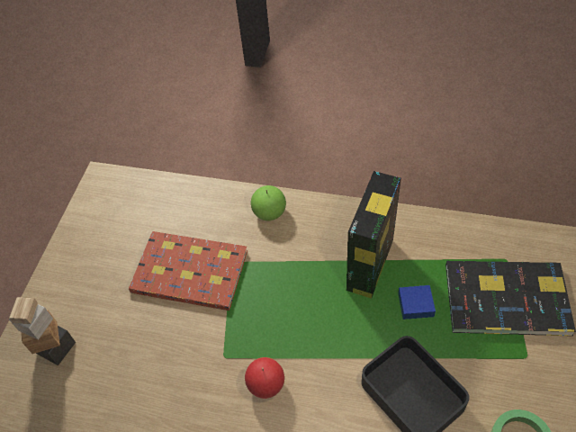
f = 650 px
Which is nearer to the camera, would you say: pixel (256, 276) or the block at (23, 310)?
The block at (23, 310)
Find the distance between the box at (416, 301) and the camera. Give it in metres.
1.33 metres
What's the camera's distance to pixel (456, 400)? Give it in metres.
1.23 metres
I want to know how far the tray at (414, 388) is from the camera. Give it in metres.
1.25 metres
